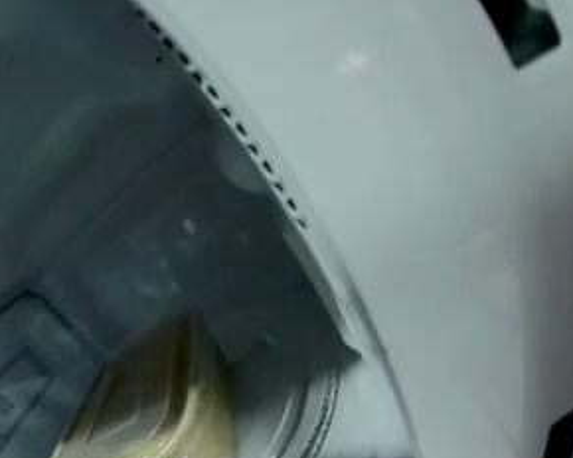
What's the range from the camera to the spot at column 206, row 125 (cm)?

26.4 centimeters

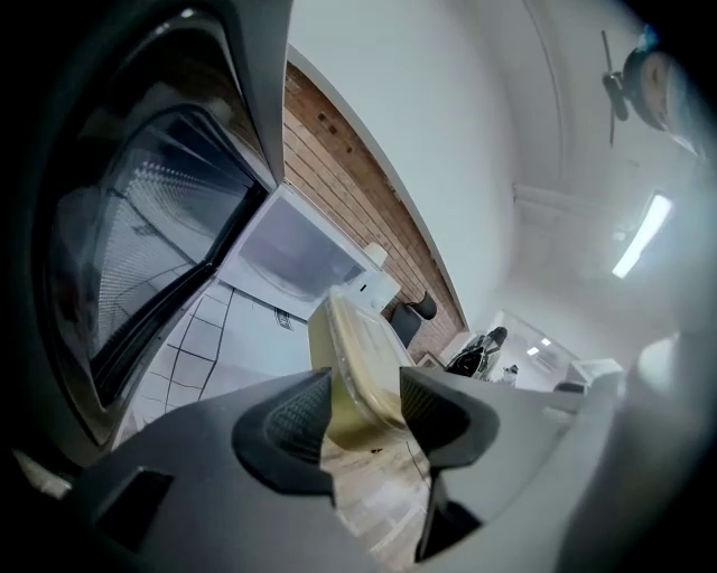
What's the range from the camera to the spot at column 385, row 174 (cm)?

74.5 centimeters

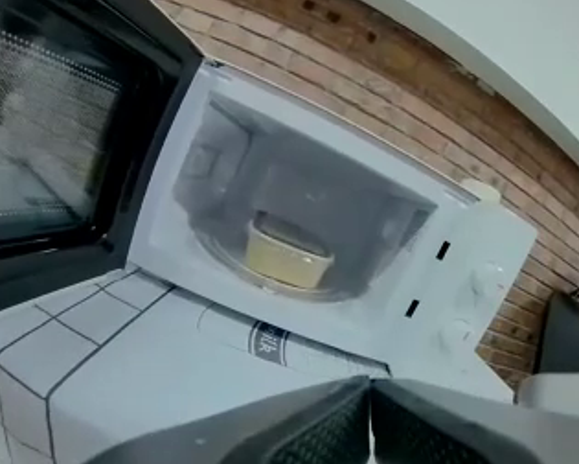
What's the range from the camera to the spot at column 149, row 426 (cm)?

16.1 centimeters

